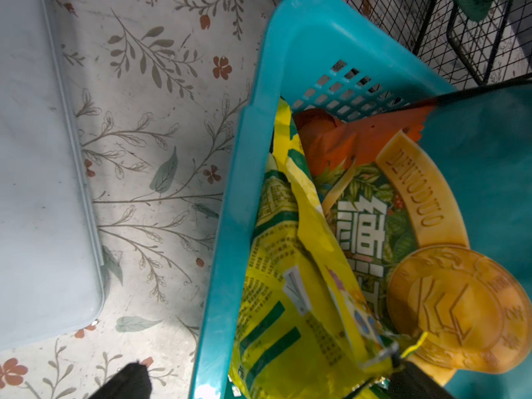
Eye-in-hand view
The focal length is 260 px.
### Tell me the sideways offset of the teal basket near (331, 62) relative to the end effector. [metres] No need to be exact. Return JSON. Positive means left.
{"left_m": -0.04}

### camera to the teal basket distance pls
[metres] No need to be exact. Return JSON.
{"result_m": 0.15}

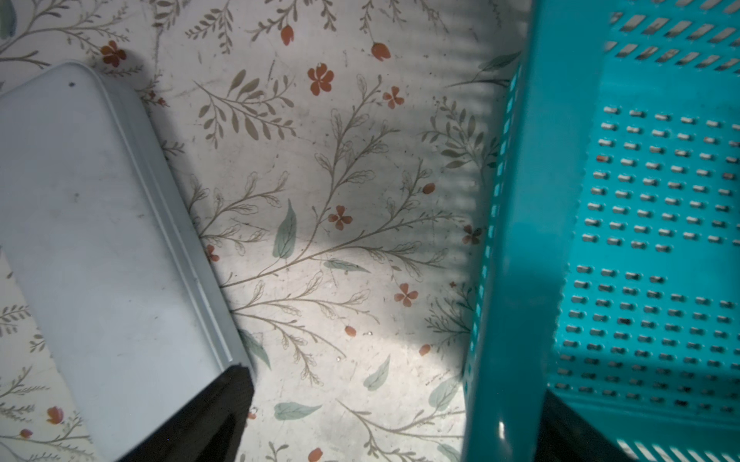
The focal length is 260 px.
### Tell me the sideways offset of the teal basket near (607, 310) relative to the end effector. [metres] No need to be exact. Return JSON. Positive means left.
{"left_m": -0.14}

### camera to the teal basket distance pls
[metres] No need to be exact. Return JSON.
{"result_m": 0.15}

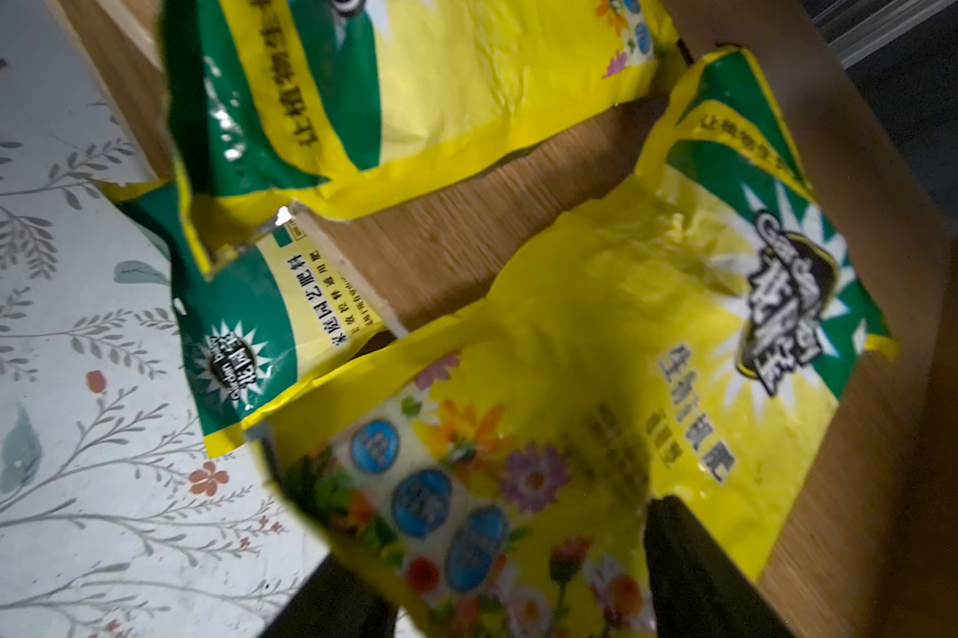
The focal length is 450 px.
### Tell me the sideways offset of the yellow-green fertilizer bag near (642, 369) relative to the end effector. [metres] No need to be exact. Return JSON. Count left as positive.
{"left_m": -0.02}

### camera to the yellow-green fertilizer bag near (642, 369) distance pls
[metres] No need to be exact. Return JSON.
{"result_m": 0.09}

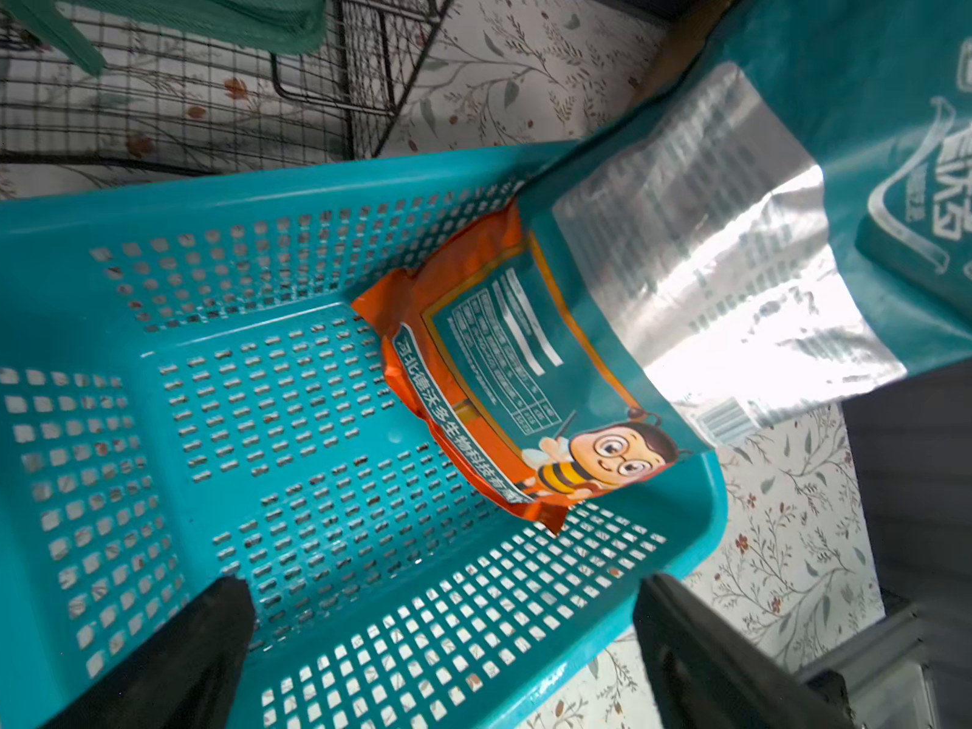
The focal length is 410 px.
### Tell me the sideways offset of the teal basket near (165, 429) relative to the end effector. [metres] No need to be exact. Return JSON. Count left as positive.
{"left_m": 0.16}

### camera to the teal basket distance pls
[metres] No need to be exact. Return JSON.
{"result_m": 0.24}

